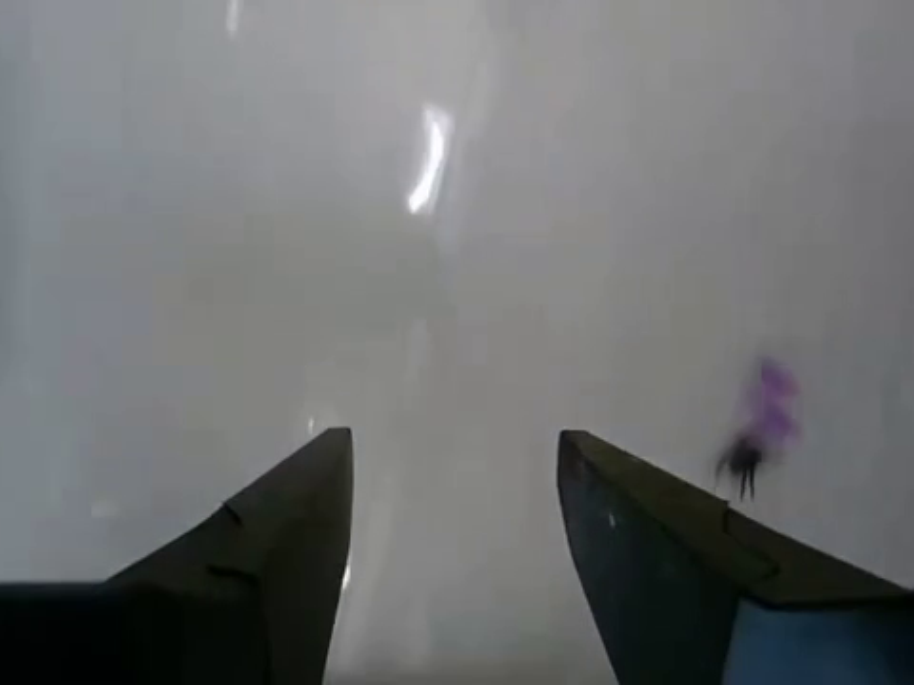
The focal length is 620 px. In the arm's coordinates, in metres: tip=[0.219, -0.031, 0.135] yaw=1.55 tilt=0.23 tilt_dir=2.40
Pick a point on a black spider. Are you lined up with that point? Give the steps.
Black spider: at (741, 459)
Spot straight below the gripper: (374, 332)
Gap right in the picture: about 0.174 m
Gap up in the picture: about -0.065 m
Picture right, in the arm's axes = (cos(yaw), sin(yaw)) = (cos(1.55), sin(1.55)) = (0.021, 1.000)
Picture up, in the arm's axes = (-sin(yaw), cos(yaw)) = (-1.000, 0.021)
Move = gap right * picture right + gap up * picture up = 0.174 * (0.021, 1.000) + (-0.065) * (-1.000, 0.021) = (0.069, 0.173) m
New position = tip + move = (0.219, -0.031) + (0.069, 0.173) = (0.288, 0.142) m
Length of the move = sqrt(0.069^2 + 0.173^2) = 0.186 m
Lined up (within 0.02 m)? 0.186 >= 0.02, so no
